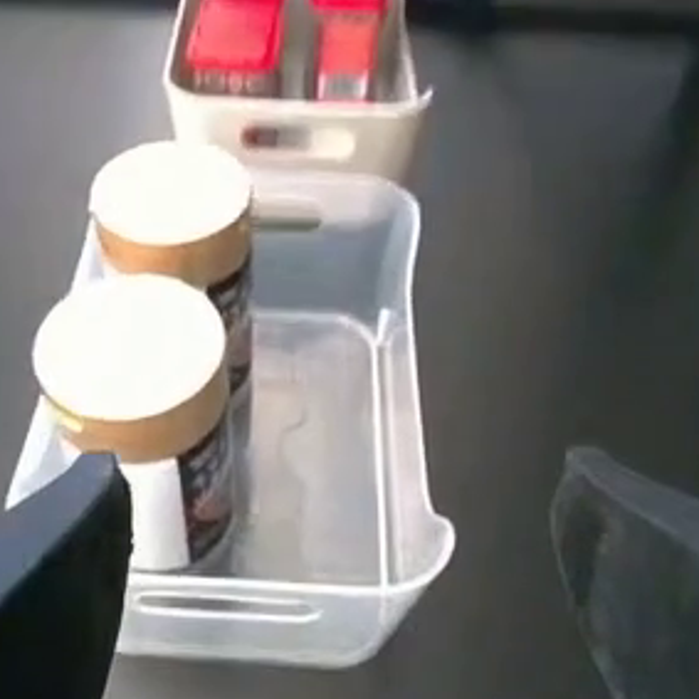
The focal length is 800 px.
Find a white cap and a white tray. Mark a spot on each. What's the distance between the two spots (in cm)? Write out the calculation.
White cap: at (174, 186), depth ≈ 30.1 cm
White tray: at (334, 556), depth ≈ 33.1 cm
Gap in the image plane ≈ 16.0 cm
Depth gap = 33.1 − 30.1 = 3.0 cm
Total distance = √(gap in the image plane² + depth gap²) = √(16.0² + 3.0²) = 16.3 cm
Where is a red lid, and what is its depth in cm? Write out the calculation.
Pixel: (235, 40)
Edge pixels: (191, 37), (280, 37)
Size in pixels = 280 − 191 = 89 px
Real size ≈ 4.9 cm
Depth = focal length × real size / size in pixels = 800 × 4.9 / 89 = 44.0 cm
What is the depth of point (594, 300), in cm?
43.5
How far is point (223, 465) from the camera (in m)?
0.277
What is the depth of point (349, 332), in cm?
41.3
